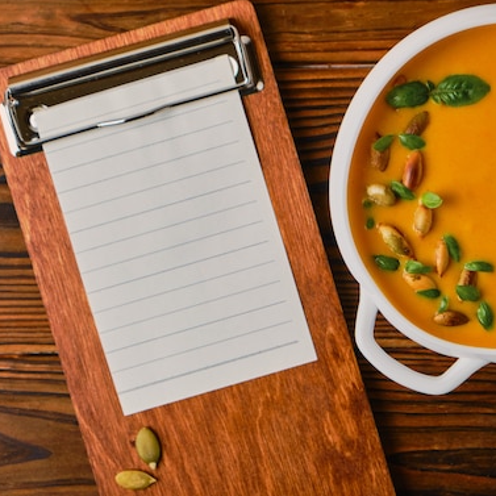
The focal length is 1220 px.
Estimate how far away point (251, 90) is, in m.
0.713
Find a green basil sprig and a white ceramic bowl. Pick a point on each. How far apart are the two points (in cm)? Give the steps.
Green basil sprig: pixel (440, 92), depth: about 60.8 cm
White ceramic bowl: pixel (461, 24), depth: about 60.3 cm
Gap in the image plane: about 3.5 cm
Depth gap = 60.8 - 60.3 = 0.5 cm
Straight-line distance = sqrt(gap in the image plane^2 + depth gap^2) = sqrt(3.5^2 + 0.5^2) = 3.5 cm
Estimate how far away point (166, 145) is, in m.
0.715
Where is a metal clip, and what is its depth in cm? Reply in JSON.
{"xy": [121, 74], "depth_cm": 70.7}
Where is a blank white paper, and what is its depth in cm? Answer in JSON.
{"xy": [176, 242], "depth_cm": 71.9}
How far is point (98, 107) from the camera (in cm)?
70.7
